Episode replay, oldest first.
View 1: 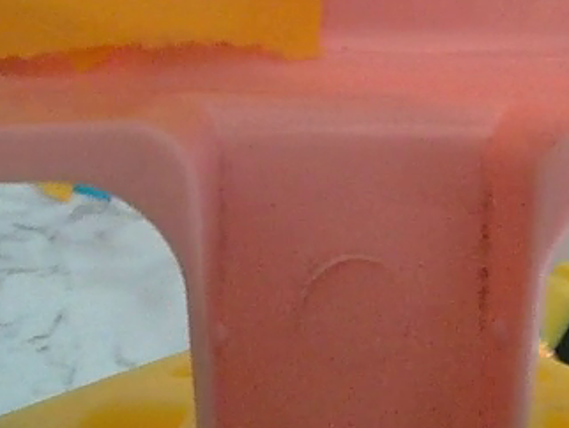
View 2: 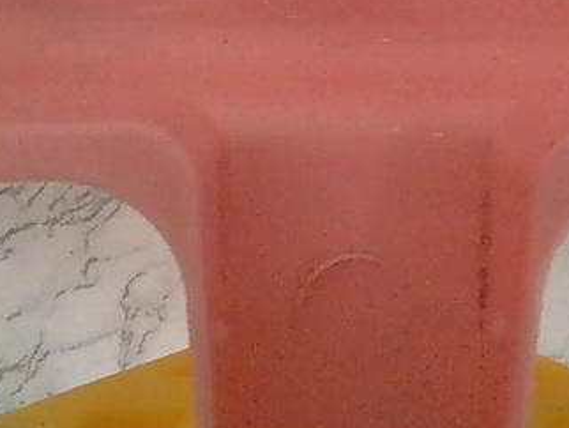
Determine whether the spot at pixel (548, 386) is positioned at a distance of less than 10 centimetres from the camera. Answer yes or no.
yes
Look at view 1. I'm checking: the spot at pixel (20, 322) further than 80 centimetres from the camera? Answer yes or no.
no
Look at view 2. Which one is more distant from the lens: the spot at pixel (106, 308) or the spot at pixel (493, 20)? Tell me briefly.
Looks like the spot at pixel (106, 308).
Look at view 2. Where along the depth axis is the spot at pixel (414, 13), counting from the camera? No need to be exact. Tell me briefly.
Close to 8 centimetres.
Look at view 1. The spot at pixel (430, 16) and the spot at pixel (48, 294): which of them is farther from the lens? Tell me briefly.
Farther: the spot at pixel (48, 294)
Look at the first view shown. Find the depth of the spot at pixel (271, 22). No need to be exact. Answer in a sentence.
I'd say 7 centimetres.
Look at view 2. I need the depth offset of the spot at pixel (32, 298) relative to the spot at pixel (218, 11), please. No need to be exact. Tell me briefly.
About 4 centimetres further away.
